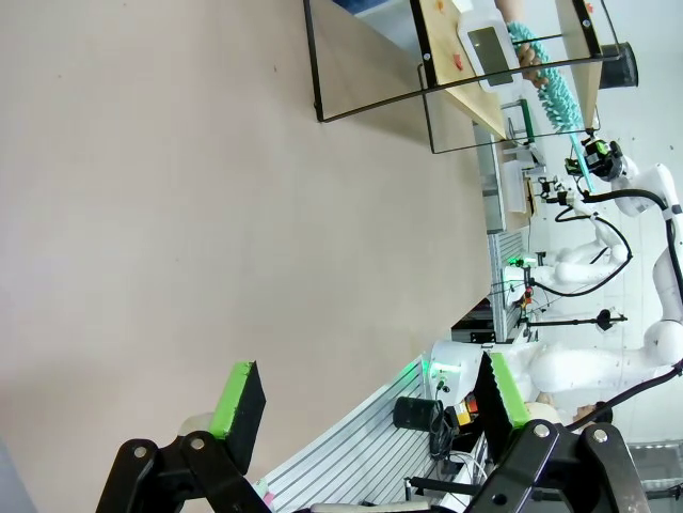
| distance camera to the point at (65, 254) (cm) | 21.8 |
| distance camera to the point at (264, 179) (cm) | 38.4 |
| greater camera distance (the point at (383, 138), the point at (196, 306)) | point at (383, 138) |
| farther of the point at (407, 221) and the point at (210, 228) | point at (407, 221) |
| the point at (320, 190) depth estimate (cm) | 46.3 |
